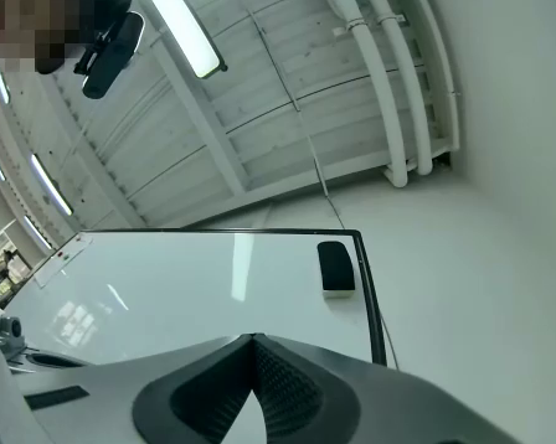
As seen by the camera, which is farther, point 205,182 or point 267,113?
point 205,182

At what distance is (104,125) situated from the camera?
1.48 metres

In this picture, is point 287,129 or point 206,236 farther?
point 287,129

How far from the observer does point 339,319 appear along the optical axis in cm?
25.8

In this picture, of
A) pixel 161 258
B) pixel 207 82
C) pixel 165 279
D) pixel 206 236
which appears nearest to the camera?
pixel 165 279

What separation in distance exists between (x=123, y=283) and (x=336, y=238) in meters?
0.52

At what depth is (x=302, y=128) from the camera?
1366 mm

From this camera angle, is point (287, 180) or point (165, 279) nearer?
point (165, 279)

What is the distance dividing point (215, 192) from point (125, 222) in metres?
1.38

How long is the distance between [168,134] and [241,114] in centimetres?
73.9

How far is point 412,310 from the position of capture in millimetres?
522

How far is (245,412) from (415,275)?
28.38 inches

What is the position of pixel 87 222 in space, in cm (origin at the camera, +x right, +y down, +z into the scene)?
(-352.0, -7.4, 247.6)

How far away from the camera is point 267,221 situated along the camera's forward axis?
1432mm

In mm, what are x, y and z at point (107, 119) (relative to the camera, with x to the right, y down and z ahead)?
(-1804, -1183, 1441)

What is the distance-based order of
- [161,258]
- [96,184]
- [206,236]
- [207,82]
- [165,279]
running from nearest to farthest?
1. [165,279]
2. [161,258]
3. [206,236]
4. [207,82]
5. [96,184]

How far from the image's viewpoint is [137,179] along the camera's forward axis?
182.7 centimetres

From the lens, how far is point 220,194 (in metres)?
1.78

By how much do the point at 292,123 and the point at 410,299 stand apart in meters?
1.33

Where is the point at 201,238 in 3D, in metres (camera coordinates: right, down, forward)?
(-0.204, 0.043, 0.473)

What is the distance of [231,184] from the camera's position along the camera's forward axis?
4.901 ft

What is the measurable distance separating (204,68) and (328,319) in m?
1.38

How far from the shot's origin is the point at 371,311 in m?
0.26
